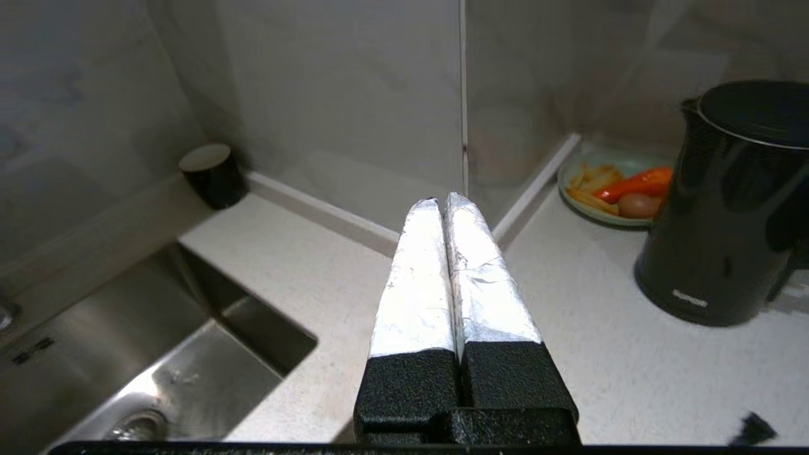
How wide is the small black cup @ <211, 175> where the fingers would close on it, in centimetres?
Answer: roughly 8.7 cm
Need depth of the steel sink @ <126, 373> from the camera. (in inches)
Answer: roughly 29.5 in
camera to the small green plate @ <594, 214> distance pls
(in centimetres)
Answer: roughly 62.8 cm
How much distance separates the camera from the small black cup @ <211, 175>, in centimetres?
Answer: roughly 72.2 cm
